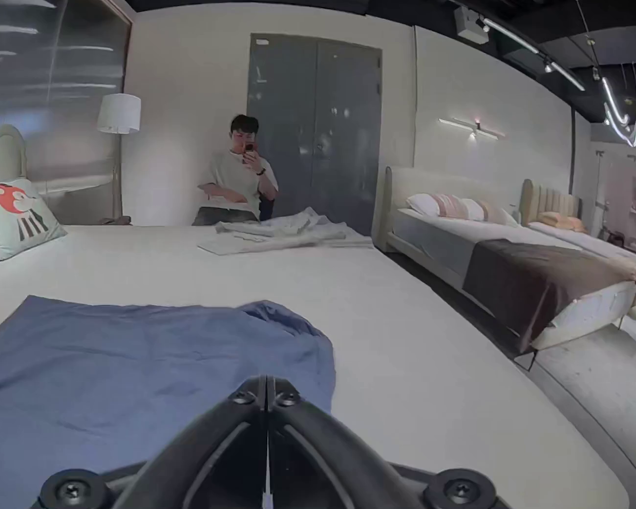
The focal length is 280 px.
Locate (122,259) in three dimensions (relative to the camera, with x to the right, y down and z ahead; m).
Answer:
(-0.605, 0.013, 0.721)

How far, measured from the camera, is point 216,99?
7.801 ft

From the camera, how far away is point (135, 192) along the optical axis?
239.3cm

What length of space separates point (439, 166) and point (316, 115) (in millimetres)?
1552

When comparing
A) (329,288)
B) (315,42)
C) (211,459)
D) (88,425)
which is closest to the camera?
(211,459)

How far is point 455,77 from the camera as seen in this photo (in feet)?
9.07

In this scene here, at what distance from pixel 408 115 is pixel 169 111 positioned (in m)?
2.58

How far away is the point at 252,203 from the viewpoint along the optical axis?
67.40 inches

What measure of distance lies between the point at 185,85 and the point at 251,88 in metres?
0.68

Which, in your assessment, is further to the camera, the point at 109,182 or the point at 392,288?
the point at 109,182

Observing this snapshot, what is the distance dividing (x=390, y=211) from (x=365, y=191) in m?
0.35

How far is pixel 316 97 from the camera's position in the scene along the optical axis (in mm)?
2595

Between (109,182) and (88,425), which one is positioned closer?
(88,425)

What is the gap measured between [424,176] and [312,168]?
4.038ft

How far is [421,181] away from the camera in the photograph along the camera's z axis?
2846mm

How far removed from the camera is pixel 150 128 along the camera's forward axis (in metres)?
2.28

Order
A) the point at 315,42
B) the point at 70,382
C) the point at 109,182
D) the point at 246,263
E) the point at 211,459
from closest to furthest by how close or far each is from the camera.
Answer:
the point at 211,459 → the point at 70,382 → the point at 246,263 → the point at 109,182 → the point at 315,42

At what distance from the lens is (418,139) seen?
9.524 ft

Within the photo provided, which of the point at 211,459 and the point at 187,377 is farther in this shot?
the point at 187,377

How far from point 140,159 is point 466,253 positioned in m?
3.00

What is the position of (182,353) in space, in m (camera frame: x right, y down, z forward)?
(-0.192, 0.145, 0.352)

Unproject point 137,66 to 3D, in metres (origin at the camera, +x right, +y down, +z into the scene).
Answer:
(-1.821, -2.042, 2.058)

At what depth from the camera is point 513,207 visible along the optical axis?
3356mm
